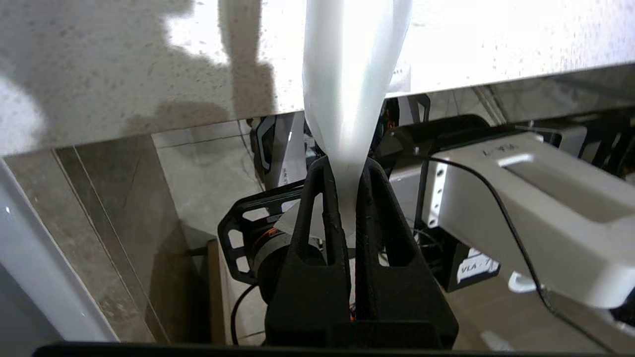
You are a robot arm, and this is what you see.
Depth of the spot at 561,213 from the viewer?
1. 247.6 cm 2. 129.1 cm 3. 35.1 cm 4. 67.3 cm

3. 35.1 cm

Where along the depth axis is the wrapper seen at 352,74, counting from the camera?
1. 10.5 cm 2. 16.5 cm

1. 10.5 cm

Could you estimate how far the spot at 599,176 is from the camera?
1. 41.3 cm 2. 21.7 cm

1. 41.3 cm

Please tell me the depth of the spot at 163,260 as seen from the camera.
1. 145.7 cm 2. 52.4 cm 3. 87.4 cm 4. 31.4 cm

3. 87.4 cm

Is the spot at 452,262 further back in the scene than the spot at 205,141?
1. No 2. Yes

1. No

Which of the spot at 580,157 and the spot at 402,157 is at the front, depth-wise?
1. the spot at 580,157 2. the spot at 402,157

2. the spot at 402,157

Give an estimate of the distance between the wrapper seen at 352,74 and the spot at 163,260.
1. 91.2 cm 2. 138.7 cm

1. 91.2 cm

